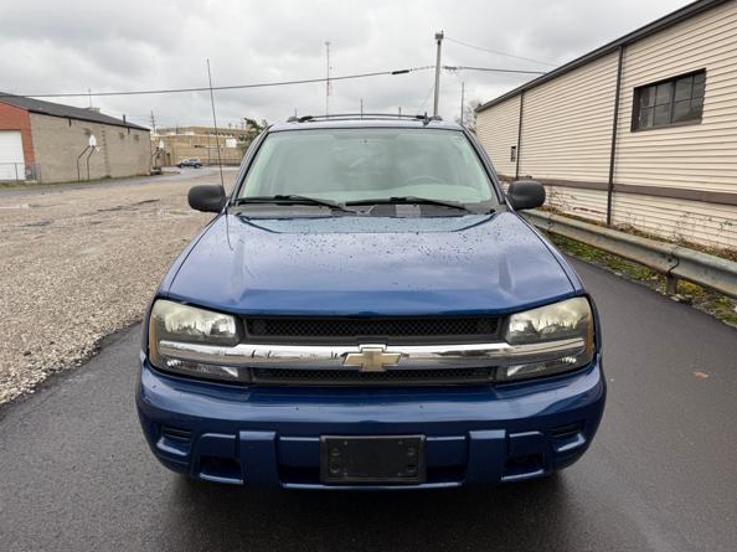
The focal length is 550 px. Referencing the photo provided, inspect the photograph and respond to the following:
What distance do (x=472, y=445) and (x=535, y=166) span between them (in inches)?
713

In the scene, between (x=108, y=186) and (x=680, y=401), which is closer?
(x=680, y=401)

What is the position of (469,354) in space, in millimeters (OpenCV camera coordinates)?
(355, 275, 1950)

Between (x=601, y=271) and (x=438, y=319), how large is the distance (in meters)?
6.47

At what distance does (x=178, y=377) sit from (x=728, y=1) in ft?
35.0

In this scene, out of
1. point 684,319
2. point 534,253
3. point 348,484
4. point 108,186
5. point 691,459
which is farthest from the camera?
point 108,186

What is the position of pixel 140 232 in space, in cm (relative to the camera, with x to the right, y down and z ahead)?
(-468, -89, 1126)

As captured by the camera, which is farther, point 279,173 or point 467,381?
point 279,173

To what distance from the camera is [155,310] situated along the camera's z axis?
6.89ft

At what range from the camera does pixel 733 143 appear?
8.92m

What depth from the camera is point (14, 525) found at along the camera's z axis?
90.4 inches

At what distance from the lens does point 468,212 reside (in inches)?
117

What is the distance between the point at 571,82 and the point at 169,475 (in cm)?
1551

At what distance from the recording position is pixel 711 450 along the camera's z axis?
2.97 m

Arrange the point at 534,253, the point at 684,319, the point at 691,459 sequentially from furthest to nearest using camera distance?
the point at 684,319 → the point at 691,459 → the point at 534,253

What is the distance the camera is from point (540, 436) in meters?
1.94

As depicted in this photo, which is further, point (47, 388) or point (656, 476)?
point (47, 388)

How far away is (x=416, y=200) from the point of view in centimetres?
306

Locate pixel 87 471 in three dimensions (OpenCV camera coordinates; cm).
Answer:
(-138, 96, 269)

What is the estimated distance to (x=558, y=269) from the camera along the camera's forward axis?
2227 mm

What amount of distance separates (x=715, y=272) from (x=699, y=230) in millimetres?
5207

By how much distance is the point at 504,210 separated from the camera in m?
3.05

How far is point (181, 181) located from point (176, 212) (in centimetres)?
2225
